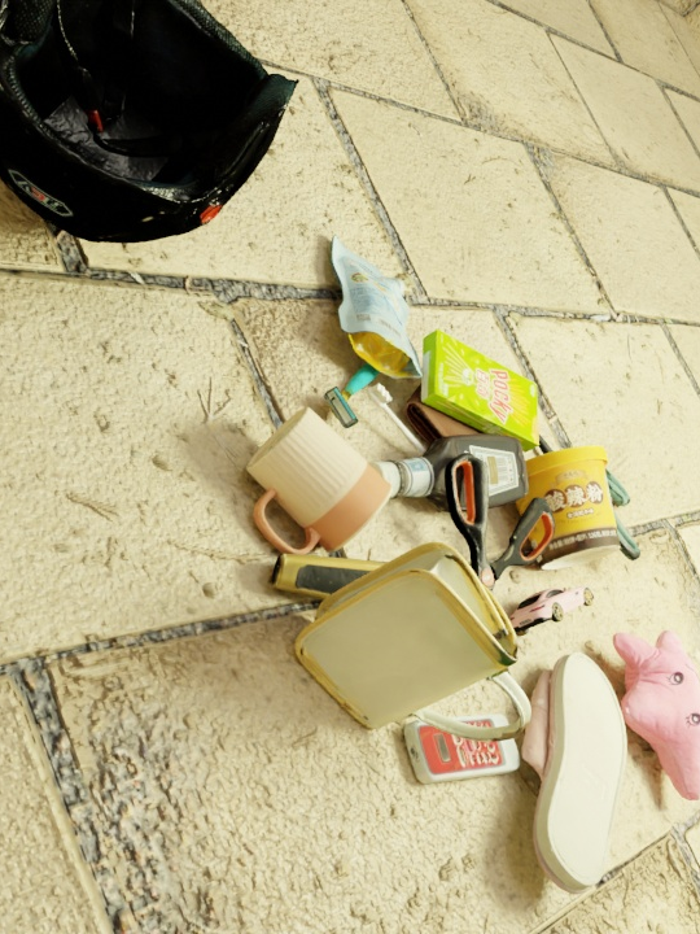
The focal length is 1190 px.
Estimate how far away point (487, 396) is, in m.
1.293
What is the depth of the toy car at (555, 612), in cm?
125.8
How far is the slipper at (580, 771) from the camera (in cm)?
114.5
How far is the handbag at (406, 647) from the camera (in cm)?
98.3
